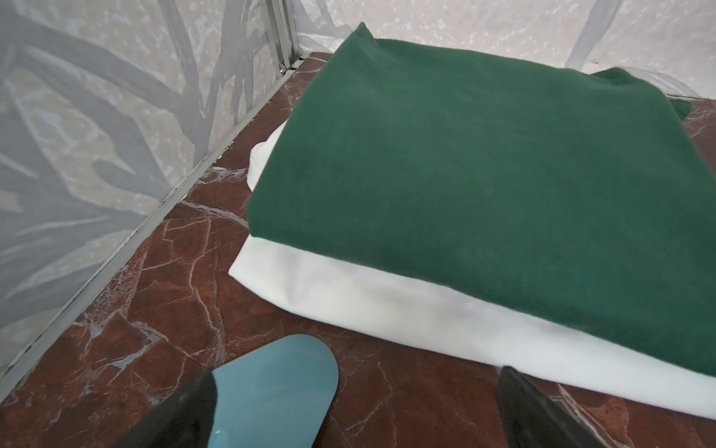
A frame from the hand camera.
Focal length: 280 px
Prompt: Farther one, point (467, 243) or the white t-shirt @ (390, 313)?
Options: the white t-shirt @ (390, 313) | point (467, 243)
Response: the white t-shirt @ (390, 313)

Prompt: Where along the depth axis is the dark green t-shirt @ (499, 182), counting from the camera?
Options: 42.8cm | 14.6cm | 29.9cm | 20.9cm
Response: 14.6cm

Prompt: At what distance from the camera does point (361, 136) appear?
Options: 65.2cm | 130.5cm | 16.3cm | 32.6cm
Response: 16.3cm

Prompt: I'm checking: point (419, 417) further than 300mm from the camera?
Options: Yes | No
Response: No

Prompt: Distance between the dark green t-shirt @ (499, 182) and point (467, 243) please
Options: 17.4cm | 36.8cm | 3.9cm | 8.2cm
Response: 3.9cm

